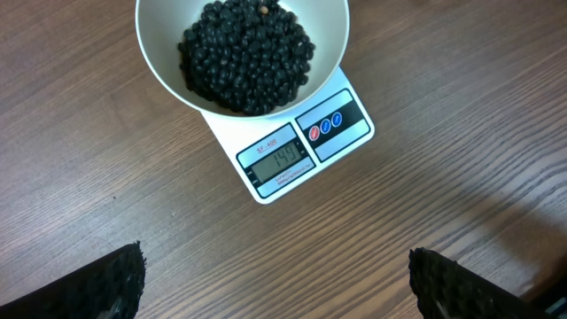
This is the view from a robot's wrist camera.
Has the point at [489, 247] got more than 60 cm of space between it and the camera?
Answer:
no
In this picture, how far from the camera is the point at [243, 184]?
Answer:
31.8 cm
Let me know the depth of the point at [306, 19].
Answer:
29.0 cm
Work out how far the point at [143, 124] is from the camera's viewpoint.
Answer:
31.6 cm
